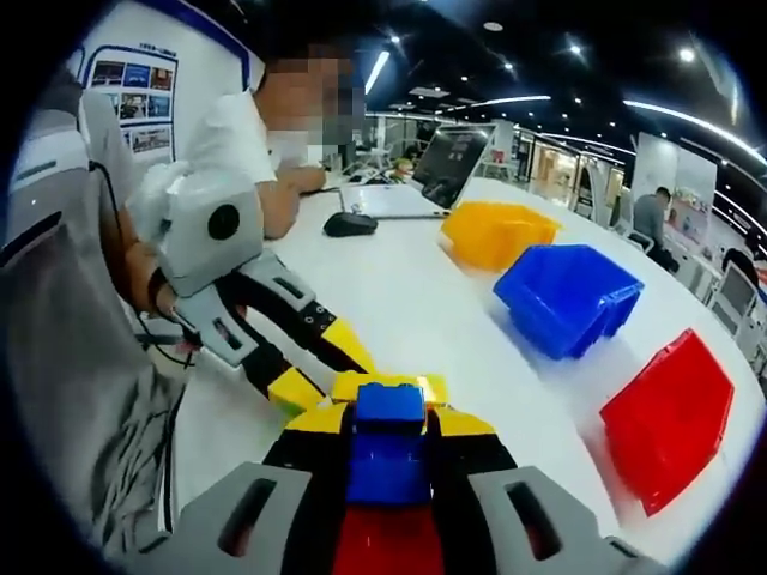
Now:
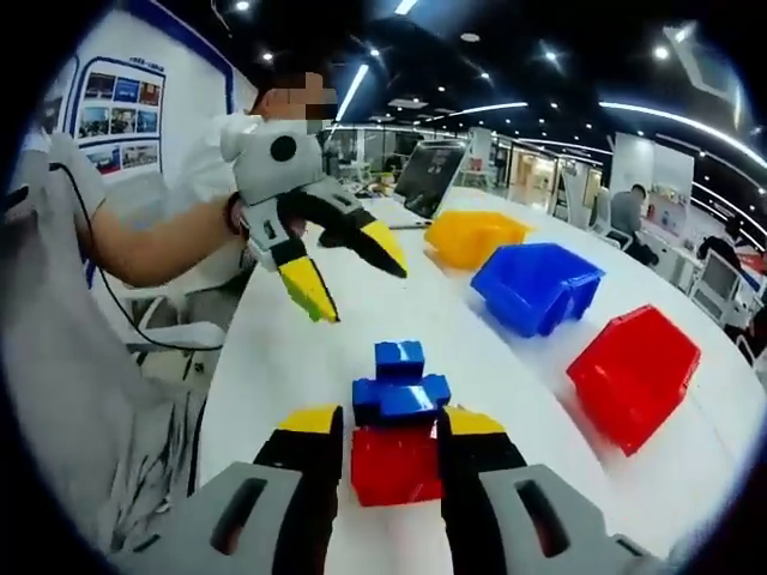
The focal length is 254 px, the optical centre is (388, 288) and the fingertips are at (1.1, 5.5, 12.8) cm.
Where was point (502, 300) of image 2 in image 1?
[529, 311]
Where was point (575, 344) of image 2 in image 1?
[608, 369]
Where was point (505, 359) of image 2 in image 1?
[528, 384]
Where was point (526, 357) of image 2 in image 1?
[554, 384]
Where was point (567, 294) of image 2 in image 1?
[608, 311]
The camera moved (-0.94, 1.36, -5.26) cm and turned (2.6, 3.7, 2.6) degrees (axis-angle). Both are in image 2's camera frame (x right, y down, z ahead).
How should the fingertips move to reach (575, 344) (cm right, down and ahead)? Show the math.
Match in image 1: (608, 369)
Lens distortion: too large to triangulate
Estimated depth ~ 25.3 cm
Right of the camera ~ 23.9 cm
Down from the camera ~ 7.1 cm
From the fingertips = (right, down, depth) - fingertips = (23.9, 7.1, 25.3) - (1.1, 5.5, 12.8) = (22.8, 1.6, 12.5) cm
Is that point where the fingertips would close? no
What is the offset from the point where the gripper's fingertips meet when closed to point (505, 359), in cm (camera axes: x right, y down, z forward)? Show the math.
Match in image 1: (528, 384)
Lens distortion: too large to triangulate
Estimated depth ~ 23.9 cm
Right of the camera ~ 12.2 cm
Down from the camera ~ 7.5 cm
From the fingertips = (right, down, depth) - fingertips = (12.2, 7.5, 23.9) - (1.1, 5.5, 12.8) = (11.1, 2.0, 11.1) cm
Is that point where the fingertips would close? no
